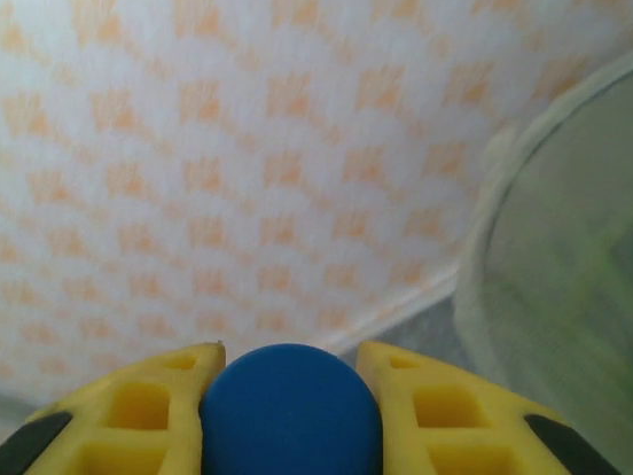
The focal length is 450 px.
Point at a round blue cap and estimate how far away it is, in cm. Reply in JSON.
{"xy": [287, 411], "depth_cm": 6.7}
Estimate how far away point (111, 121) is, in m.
0.482
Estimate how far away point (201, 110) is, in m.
0.478
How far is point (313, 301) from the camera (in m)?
0.672
